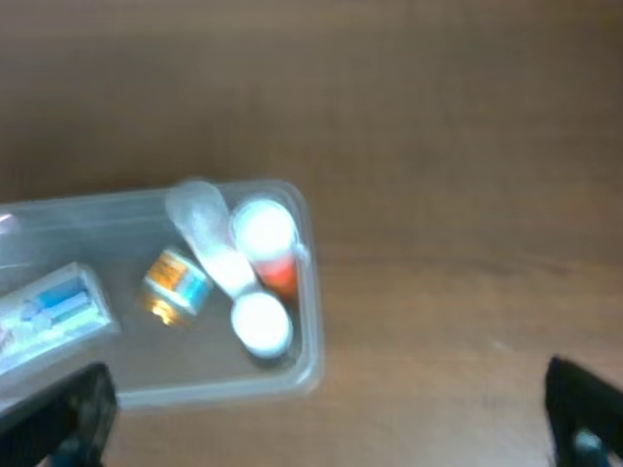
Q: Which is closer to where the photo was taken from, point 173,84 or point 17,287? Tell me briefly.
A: Measured from the camera, the closer of point 173,84 and point 17,287 is point 17,287.
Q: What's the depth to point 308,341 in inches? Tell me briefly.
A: The camera sees point 308,341 at a depth of 10.2 inches.
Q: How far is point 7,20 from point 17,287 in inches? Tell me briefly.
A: Point 7,20 and point 17,287 sit about 12.7 inches from each other.
